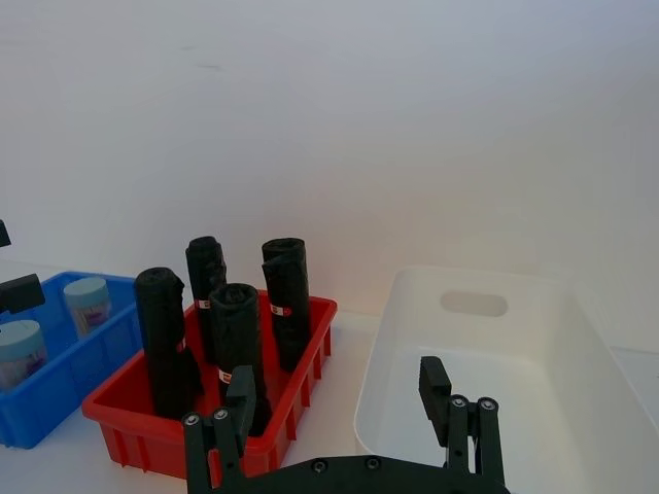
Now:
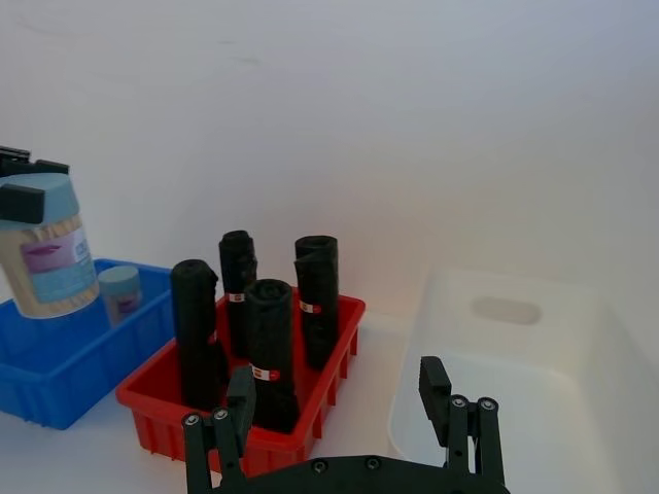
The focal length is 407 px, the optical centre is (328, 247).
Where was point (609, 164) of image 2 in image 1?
[562, 158]
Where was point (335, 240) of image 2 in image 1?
[302, 241]
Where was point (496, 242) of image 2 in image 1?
[461, 237]
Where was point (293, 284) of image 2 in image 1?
[261, 287]
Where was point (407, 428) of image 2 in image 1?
[379, 424]
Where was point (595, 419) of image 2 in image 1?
[558, 403]
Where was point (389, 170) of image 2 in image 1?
[354, 170]
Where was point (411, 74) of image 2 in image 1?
[371, 76]
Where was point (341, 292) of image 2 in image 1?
[311, 293]
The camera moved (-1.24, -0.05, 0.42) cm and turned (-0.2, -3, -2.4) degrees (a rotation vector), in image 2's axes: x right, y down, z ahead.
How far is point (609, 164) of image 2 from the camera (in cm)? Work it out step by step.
Same point in image 1: (562, 158)
Lens distortion: small
Corrected for the turn = (562, 158) rotated by (0.2, 3, 2.4) degrees = (595, 164)
Parallax in x = 595 - 609 = -14 px
Pixels from centre = 595 - 328 = 267 px
Depth = (focal length * move right - pixels from centre * move ahead) / parallax = (407 * (-1.24) - 267 * 0.42) / (-14) = (-504.68 - 112.14) / (-14) = -616.82 / (-14) = 44.1 cm
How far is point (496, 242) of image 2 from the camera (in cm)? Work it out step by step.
Same point in image 1: (461, 237)
Lens distortion: small
Corrected for the turn = (461, 237) rotated by (0.2, 3, 2.4) degrees = (485, 242)
Parallax in x = 485 - 496 = -11 px
Pixels from centre = 485 - 328 = 157 px
Depth = (focal length * move right - pixels from centre * move ahead) / parallax = (407 * (-1.24) - 157 * 0.42) / (-11) = (-504.68 - 65.94) / (-11) = -570.62 / (-11) = 51.9 cm
